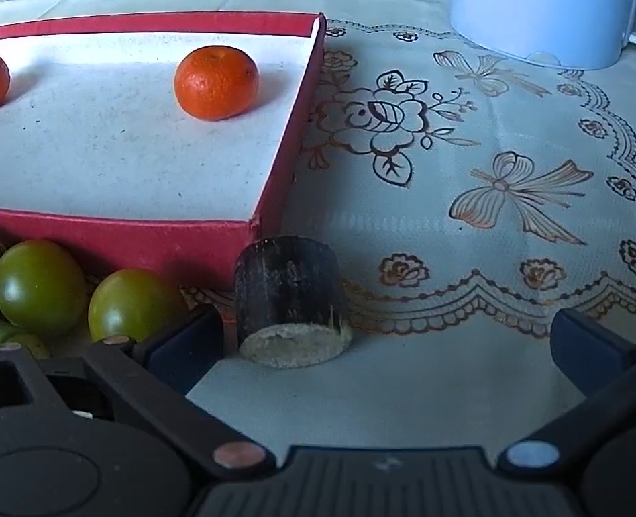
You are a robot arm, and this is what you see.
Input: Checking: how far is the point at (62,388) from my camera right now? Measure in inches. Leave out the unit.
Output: 3.3
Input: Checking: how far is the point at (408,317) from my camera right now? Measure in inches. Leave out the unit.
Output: 6.5
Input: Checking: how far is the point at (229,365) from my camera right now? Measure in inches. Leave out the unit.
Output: 6.1
